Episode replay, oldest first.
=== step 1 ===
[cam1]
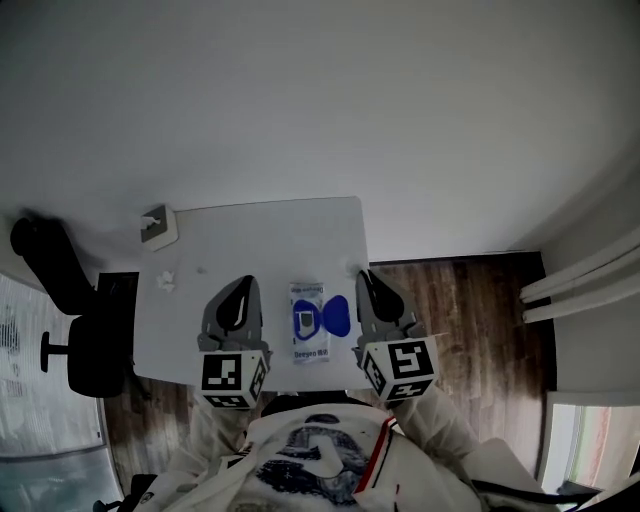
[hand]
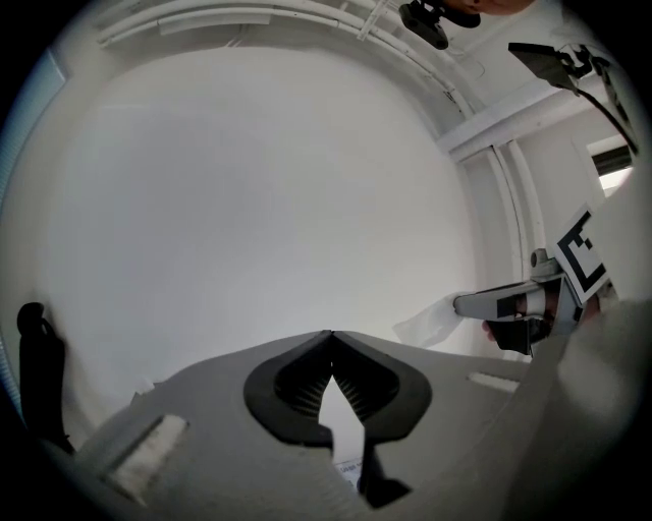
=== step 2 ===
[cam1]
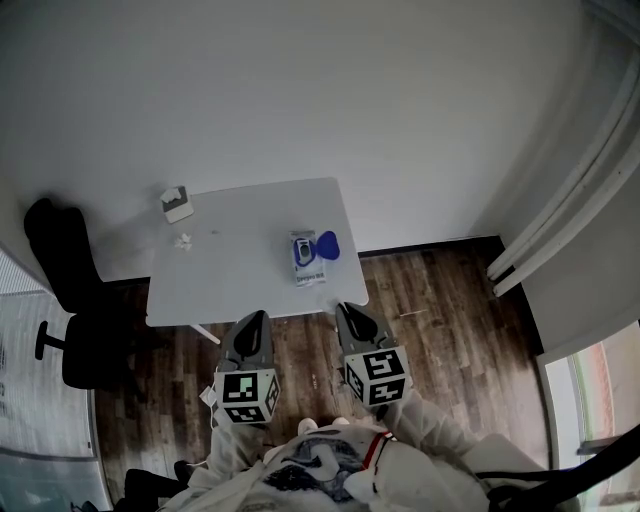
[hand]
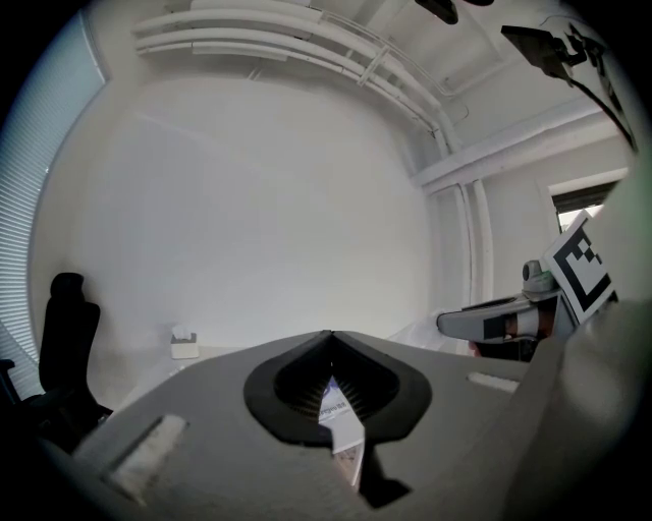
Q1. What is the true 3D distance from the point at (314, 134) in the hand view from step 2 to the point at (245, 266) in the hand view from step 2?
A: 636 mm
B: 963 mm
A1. B

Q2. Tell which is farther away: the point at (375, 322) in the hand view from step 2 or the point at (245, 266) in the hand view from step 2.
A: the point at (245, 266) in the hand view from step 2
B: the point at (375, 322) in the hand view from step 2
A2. B

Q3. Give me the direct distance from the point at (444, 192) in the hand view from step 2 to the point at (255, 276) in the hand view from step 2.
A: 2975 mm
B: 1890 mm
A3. B

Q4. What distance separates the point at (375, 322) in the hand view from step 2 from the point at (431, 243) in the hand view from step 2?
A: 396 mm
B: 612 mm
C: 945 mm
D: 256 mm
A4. C

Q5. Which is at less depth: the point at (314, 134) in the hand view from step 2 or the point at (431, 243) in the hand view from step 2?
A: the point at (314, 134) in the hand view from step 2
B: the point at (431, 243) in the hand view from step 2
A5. A

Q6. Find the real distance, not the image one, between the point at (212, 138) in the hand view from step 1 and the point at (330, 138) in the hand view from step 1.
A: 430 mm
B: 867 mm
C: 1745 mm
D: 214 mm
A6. A

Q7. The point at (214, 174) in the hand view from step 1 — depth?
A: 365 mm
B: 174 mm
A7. A

